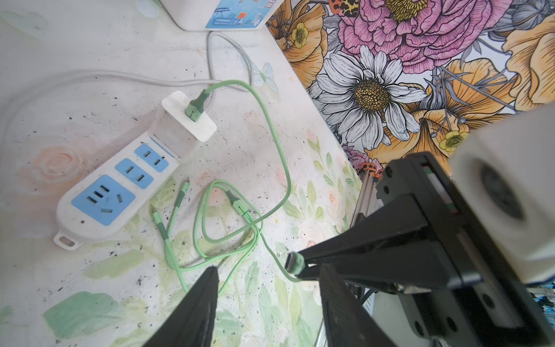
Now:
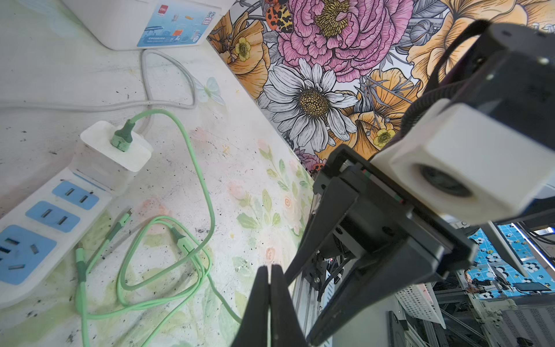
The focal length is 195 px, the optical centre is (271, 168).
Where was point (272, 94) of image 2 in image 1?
[325, 83]
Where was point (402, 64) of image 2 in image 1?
[495, 54]
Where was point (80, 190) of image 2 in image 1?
[155, 154]
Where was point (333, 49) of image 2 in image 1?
[403, 35]
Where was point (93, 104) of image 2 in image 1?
[167, 79]
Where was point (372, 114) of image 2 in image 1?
[443, 112]
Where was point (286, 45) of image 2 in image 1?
[348, 31]
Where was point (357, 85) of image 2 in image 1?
[428, 77]
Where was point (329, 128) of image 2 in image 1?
[385, 125]
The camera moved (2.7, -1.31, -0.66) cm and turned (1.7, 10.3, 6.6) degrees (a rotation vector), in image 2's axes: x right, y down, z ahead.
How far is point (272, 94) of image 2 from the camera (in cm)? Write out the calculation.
Same point in image 1: (325, 83)
Lens distortion: small, but non-square pixels can throw off triangulation
Depth ≈ 67.8 cm
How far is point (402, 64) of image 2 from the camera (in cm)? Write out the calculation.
Same point in image 1: (495, 54)
Lens distortion: small, but non-square pixels can throw off triangulation
Depth ≈ 52.7 cm
